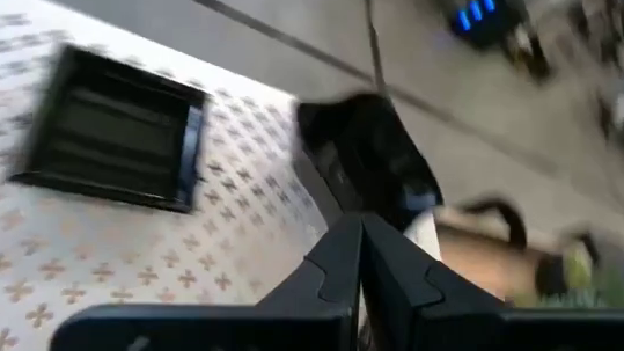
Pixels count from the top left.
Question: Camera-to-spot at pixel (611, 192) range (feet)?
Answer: I'd say 13.1 ft.

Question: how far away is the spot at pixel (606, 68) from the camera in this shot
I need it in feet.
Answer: Somewhere near 14.4 ft.

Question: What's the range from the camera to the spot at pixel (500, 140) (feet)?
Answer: 9.6 ft.

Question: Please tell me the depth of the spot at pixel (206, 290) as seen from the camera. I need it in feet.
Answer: About 0.5 ft.

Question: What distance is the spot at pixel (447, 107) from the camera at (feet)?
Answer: About 8.7 ft from the camera.

